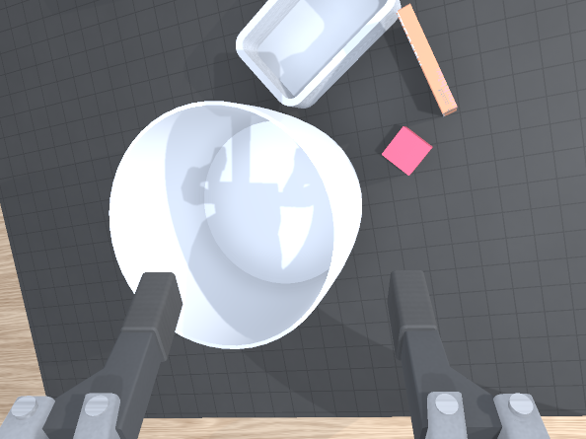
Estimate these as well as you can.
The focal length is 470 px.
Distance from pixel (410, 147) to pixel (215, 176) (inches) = 8
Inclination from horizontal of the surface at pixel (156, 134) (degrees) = 90
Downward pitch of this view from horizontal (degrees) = 69
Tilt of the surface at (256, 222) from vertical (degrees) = 90
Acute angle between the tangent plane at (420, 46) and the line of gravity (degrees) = 90
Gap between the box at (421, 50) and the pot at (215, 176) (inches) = 4
